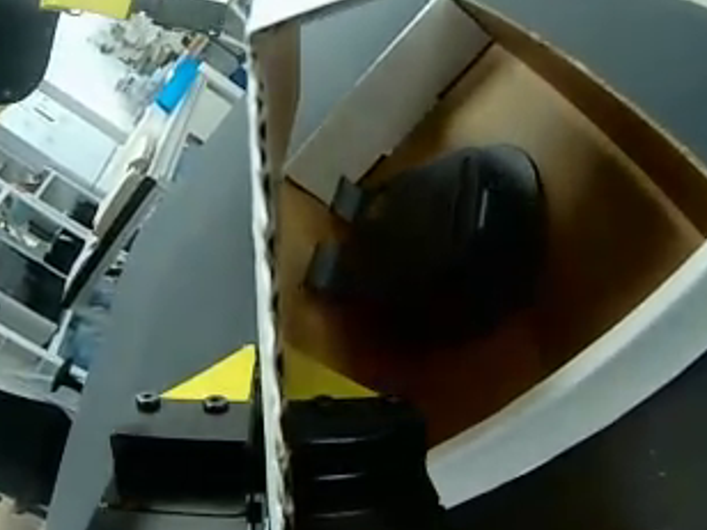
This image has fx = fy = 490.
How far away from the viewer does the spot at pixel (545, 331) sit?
The photo places the spot at pixel (545, 331) at a depth of 0.15m.
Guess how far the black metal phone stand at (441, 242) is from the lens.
The range from the camera to the black metal phone stand at (441, 242) is 0.17m.
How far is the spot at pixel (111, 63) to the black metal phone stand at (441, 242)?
A string stretched from the spot at pixel (111, 63) to the black metal phone stand at (441, 242) would measure 5.06m.
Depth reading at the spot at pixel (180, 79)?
The z-distance from the camera to the spot at pixel (180, 79) is 1.87m.
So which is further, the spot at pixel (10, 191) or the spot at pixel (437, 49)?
Looking at the spot at pixel (10, 191) and the spot at pixel (437, 49), the one further back is the spot at pixel (10, 191).
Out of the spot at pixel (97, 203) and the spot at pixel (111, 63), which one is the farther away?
Seen from the camera, of the spot at pixel (97, 203) and the spot at pixel (111, 63) the further one is the spot at pixel (111, 63).
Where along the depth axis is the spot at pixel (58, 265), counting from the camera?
The spot at pixel (58, 265) appears at a camera distance of 2.93m.
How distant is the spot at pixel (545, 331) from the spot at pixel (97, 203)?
As the crow flies, the spot at pixel (97, 203) to the spot at pixel (545, 331) is 3.94m.
